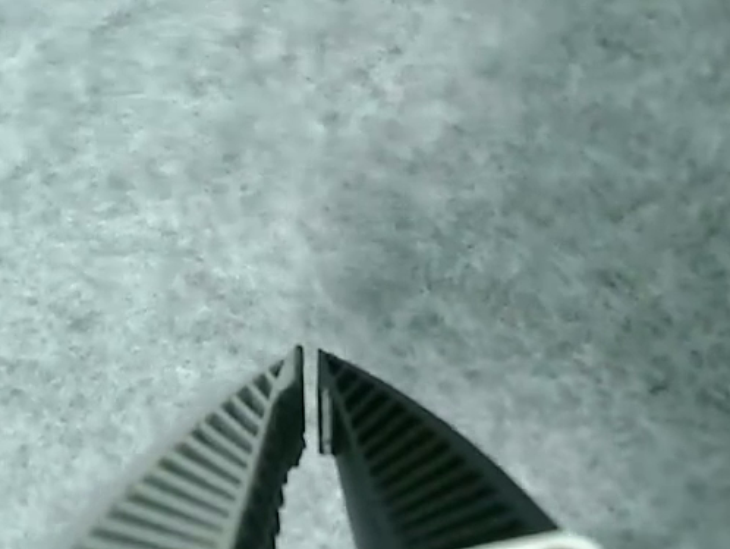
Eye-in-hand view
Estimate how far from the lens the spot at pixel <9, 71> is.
Looks like 14 cm.
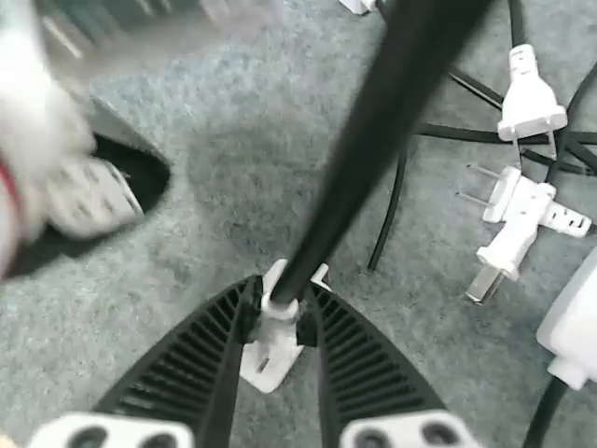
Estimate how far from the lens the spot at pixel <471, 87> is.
Looks like 20 cm.
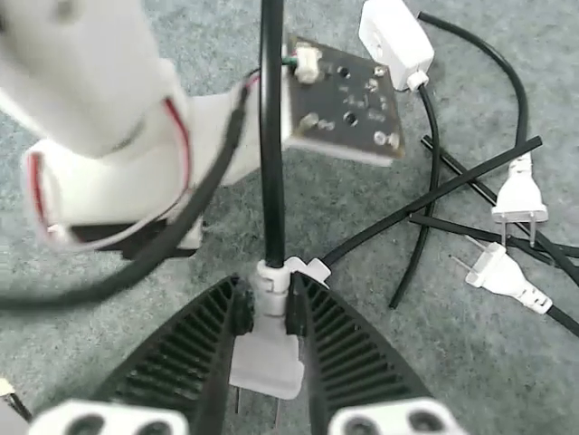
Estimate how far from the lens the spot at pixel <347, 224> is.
Looks like 24 cm.
